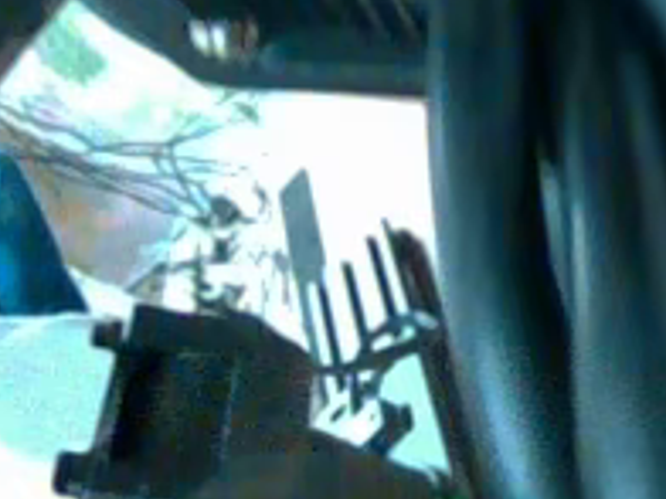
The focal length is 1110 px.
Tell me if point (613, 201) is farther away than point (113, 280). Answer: no
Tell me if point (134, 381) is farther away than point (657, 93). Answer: yes
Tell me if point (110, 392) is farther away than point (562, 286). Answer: yes
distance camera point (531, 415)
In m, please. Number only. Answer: 0.078
